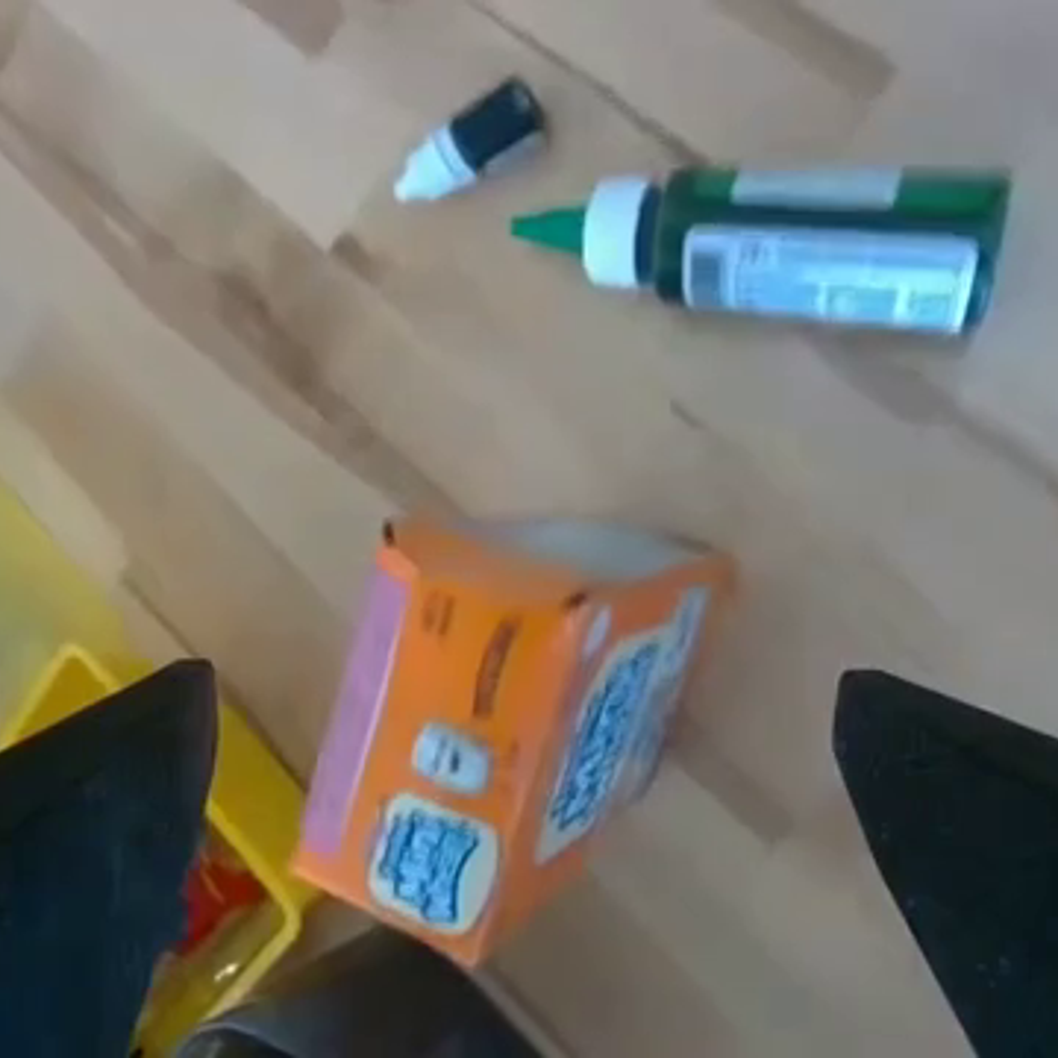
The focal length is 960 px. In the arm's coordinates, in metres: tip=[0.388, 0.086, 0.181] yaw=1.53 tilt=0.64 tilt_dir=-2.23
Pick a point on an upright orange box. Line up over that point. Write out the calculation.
Upright orange box: at (506, 733)
Going straight down, the gripper lands at: (810, 610)
Error right in the image ≈ -0.025 m
Error up in the image ≈ -0.013 m
Image right, in the arm's axes = (cos(yaw), sin(yaw)) = (cos(1.53), sin(1.53)) = (0.041, 0.999)
Image up, in the arm's axes = (-sin(yaw), cos(yaw)) = (-0.999, 0.041)
Move = error right * image right + error up * image up = -0.025 * (0.041, 0.999) + (-0.013) * (-0.999, 0.041) = (0.012, -0.026) m
Goal = tip + move = (0.388, 0.086) + (0.012, -0.026) = (0.400, 0.060) m
Length of the move = sqrt(0.012^2 + (-0.026)^2) = 0.029 m
Lined up before moving (within 0.02 m)? 0.029 >= 0.02, so no
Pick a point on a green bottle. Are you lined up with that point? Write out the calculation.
Green bottle: at (806, 242)
Going straight down, the gripper lands at: (810, 610)
Error right in the image ≈ 0.007 m
Error up in the image ≈ 0.086 m
Image right, in the arm's axes = (cos(yaw), sin(yaw)) = (cos(1.53), sin(1.53)) = (0.041, 0.999)
Image up, in the arm's axes = (-sin(yaw), cos(yaw)) = (-0.999, 0.041)
Move = error right * image right + error up * image up = 0.007 * (0.041, 0.999) + 0.086 * (-0.999, 0.041) = (-0.086, 0.011) m
Goal = tip + move = (0.388, 0.086) + (-0.086, 0.011) = (0.302, 0.097) m
Length of the move = sqrt((-0.086)^2 + 0.011^2) = 0.087 m
Lined up (within 0.02 m)? 0.087 >= 0.02, so no
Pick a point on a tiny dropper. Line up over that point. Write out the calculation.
Tiny dropper: at (471, 139)
Going straight down, the gripper lands at: (810, 610)
Error right in the image ≈ -0.085 m
Error up in the image ≈ 0.134 m
Image right, in the arm's axes = (cos(yaw), sin(yaw)) = (cos(1.53), sin(1.53)) = (0.041, 0.999)
Image up, in the arm's axes = (-sin(yaw), cos(yaw)) = (-0.999, 0.041)
Move = error right * image right + error up * image up = -0.085 * (0.041, 0.999) + 0.134 * (-0.999, 0.041) = (-0.137, -0.079) m
Goal = tip + move = (0.388, 0.086) + (-0.137, -0.079) = (0.251, 0.007) m
Length of the move = sqrt((-0.137)^2 + (-0.079)^2) = 0.158 m
Lined up before moving (within 0.02 m)? 0.158 >= 0.02, so no
